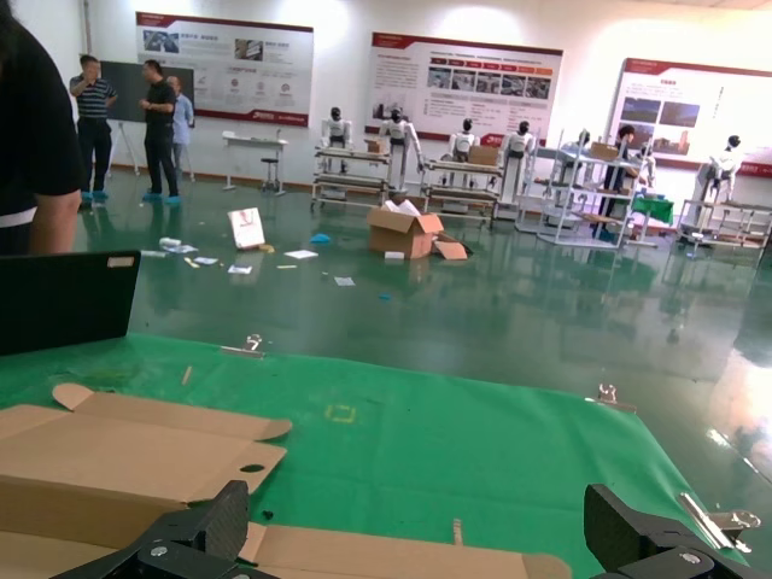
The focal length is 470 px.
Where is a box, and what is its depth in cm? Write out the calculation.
Position in the image: (395, 232)
Edge pixels: (370, 230), (431, 237)
Apparent span = sqrt((431 - 370)**2 + (237 - 230)**2) = 61 px
True span ~ 56.5 cm
Depth = focal length * true span / apparent span = 470 * 56.5 / 61 = 435.3 cm
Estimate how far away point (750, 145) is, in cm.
435.5
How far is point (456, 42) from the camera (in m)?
4.762
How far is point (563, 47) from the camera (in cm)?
453.9
